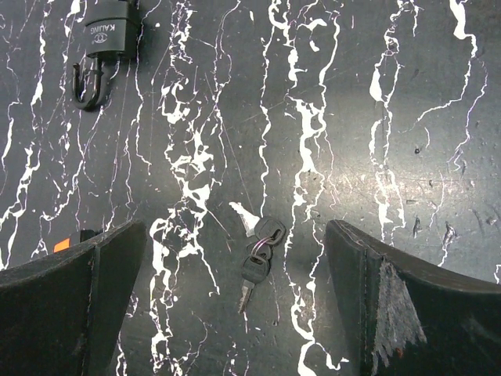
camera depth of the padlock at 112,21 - 297 mm
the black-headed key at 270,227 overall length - 24 mm
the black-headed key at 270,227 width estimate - 17 mm
